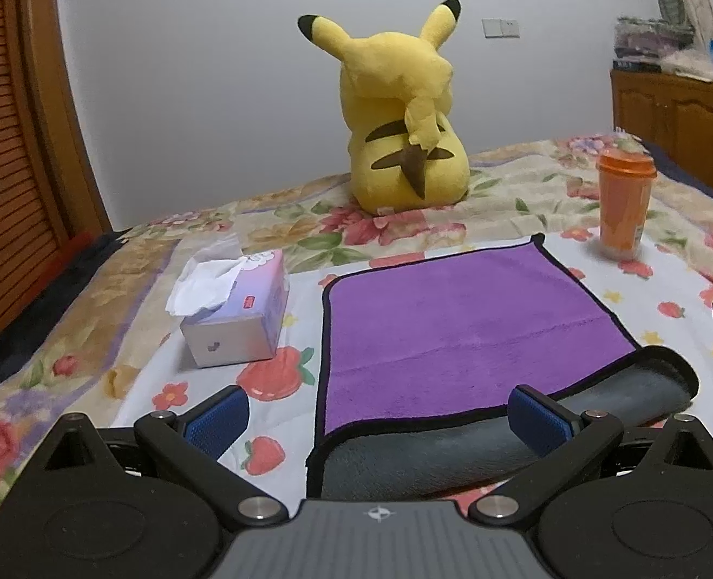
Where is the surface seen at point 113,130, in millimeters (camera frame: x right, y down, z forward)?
(-1152, -745, 1538)

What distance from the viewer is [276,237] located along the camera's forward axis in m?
0.779

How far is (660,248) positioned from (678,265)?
5.6 cm

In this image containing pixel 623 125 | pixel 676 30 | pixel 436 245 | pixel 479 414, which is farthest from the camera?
pixel 623 125

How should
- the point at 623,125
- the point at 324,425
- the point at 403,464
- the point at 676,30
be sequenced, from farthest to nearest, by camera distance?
the point at 623,125 → the point at 676,30 → the point at 324,425 → the point at 403,464

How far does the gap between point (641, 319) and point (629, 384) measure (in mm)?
131

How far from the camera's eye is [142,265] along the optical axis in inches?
27.89

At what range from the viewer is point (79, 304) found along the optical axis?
0.584 metres

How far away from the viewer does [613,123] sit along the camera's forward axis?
1629 mm

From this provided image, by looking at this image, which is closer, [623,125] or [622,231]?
[622,231]

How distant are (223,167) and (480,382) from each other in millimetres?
1664

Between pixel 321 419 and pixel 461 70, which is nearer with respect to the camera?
pixel 321 419

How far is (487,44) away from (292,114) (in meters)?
0.918

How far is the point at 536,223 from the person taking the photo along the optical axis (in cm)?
61.6

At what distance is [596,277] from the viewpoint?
0.425 meters

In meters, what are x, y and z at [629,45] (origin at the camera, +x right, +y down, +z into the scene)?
(1.268, -1.175, 1.311)

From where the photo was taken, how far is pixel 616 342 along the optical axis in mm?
317

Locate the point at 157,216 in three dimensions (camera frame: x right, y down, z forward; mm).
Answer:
(-973, -354, 1769)

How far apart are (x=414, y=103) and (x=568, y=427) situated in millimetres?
658

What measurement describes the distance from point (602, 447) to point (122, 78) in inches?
79.95

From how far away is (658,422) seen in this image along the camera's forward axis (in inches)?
9.12

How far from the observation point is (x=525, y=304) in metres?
0.396

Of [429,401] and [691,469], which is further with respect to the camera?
[429,401]
